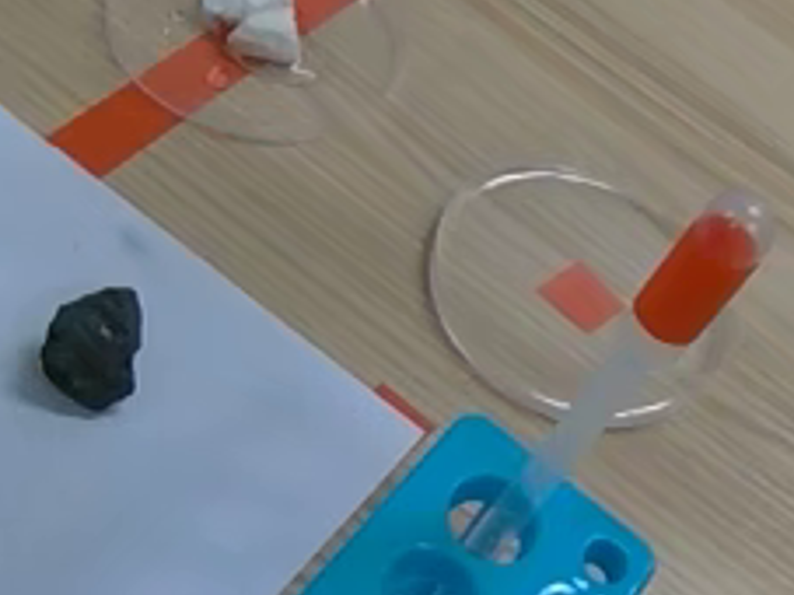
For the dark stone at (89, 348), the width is 2.1 centimeters.
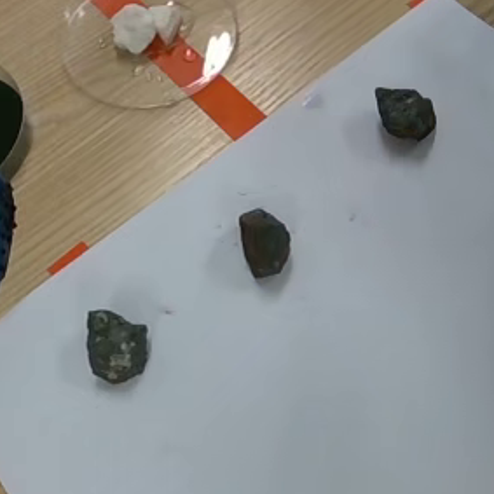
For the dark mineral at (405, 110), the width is 2.4 centimeters.
